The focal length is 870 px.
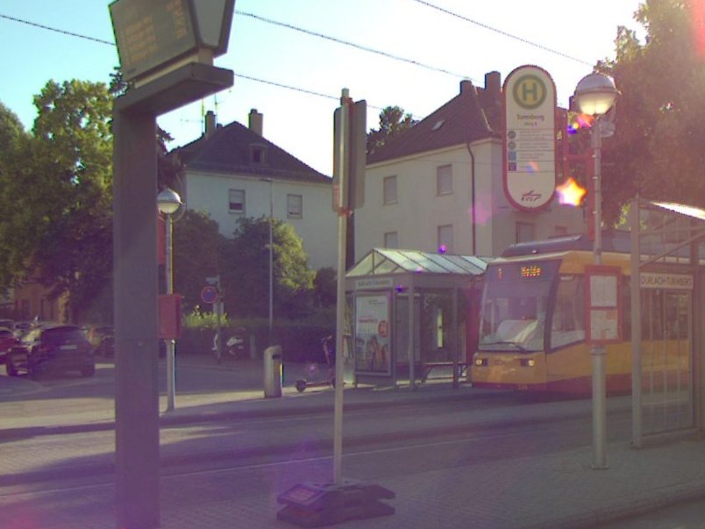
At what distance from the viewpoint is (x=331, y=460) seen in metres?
9.52

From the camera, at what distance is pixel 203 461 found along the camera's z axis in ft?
30.6

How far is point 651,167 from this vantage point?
2859cm

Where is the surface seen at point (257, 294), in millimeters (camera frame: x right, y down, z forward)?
(-5340, 1633, 48810)

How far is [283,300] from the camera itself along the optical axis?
159 ft

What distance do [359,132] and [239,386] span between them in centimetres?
1557

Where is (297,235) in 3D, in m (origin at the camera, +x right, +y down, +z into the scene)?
(-3.60, -1.80, 57.61)

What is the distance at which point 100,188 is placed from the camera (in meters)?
44.1

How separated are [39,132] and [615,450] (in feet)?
145

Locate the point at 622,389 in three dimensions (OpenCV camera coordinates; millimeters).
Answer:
(5610, 2497, 18052)

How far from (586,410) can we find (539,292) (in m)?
4.59

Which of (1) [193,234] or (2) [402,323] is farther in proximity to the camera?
(1) [193,234]

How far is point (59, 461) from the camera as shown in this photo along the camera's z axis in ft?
28.6

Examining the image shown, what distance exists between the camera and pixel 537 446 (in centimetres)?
1049

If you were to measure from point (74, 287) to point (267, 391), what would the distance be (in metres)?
29.6

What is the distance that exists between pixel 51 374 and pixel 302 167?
33.6m

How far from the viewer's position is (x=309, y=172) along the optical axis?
58534 millimetres

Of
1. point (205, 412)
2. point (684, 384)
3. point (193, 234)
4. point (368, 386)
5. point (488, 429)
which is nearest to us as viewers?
point (684, 384)

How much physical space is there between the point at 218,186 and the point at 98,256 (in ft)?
39.1

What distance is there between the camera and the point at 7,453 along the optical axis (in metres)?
9.37

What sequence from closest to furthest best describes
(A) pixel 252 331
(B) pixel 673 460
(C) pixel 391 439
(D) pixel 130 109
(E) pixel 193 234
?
(D) pixel 130 109
(B) pixel 673 460
(C) pixel 391 439
(A) pixel 252 331
(E) pixel 193 234

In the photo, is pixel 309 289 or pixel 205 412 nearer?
pixel 205 412

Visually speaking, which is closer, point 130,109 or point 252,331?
point 130,109
